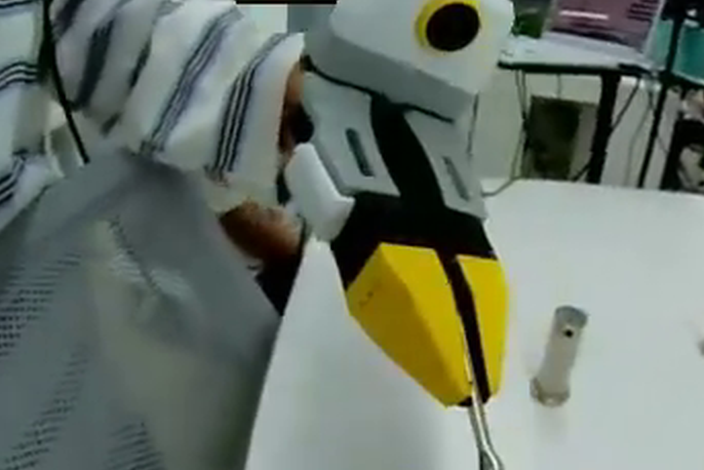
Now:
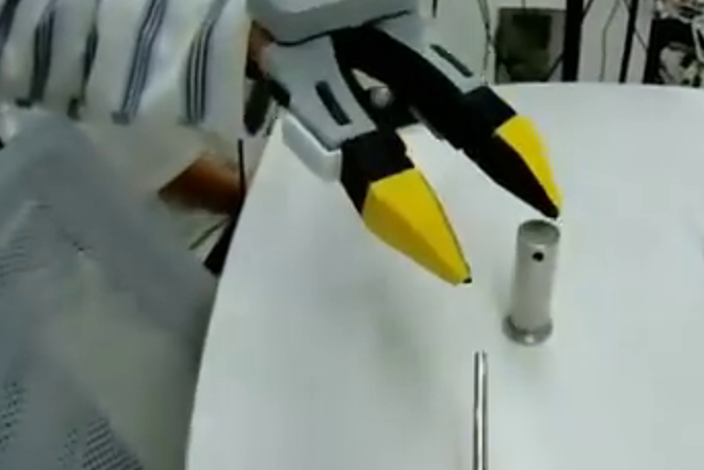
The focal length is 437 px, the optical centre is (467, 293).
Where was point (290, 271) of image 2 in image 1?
[347, 321]
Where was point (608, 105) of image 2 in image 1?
[625, 210]
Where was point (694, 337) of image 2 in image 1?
[684, 412]
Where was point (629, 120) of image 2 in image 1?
[641, 224]
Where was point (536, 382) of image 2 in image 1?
[553, 435]
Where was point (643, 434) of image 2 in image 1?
out of view
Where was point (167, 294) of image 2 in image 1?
[235, 320]
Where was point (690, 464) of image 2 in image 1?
out of view
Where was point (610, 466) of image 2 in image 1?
out of view
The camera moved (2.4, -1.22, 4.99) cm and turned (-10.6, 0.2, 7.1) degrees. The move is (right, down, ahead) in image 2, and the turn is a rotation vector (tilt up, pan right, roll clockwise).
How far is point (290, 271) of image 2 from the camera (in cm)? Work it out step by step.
In image 1: (347, 321)
Lens distortion: too large to triangulate
Depth by eye ≈ 26.5 cm
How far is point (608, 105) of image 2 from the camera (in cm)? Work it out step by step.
In image 1: (625, 210)
Lens distortion: too large to triangulate
Depth by eye ≈ 45.3 cm
